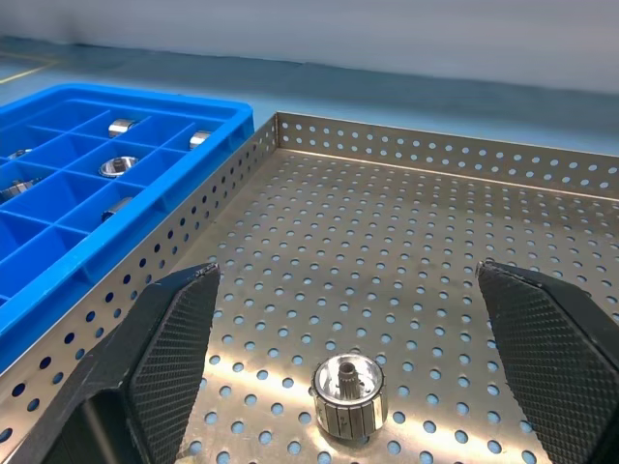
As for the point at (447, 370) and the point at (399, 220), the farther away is the point at (399, 220).
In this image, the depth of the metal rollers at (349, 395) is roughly 18.0 cm.
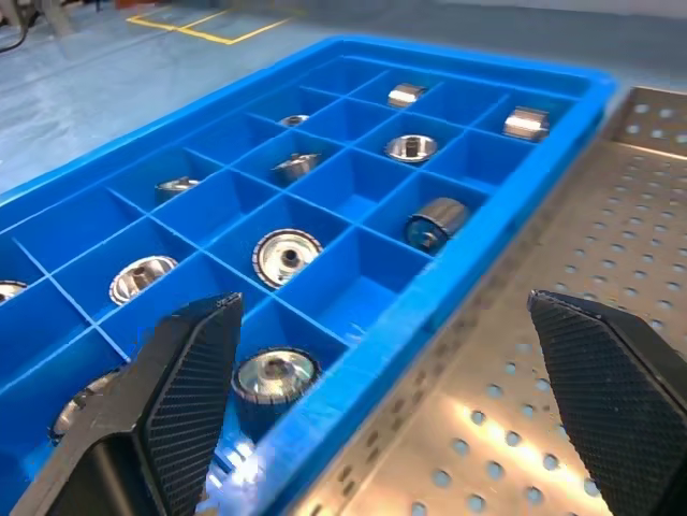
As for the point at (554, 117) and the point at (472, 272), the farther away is the point at (554, 117).
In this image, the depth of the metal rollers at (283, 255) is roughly 22.5 cm.
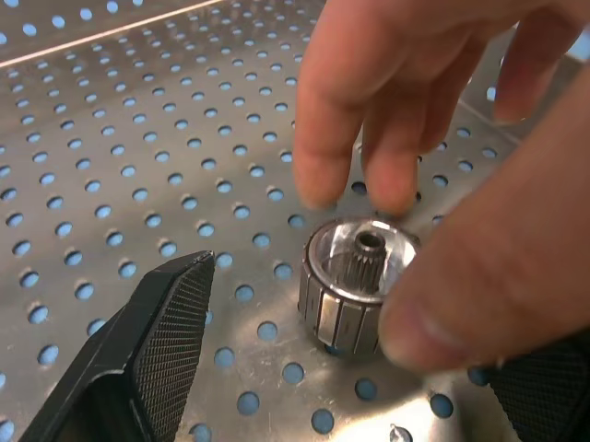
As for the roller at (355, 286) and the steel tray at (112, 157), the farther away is the steel tray.
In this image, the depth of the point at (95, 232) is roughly 13.9 cm.
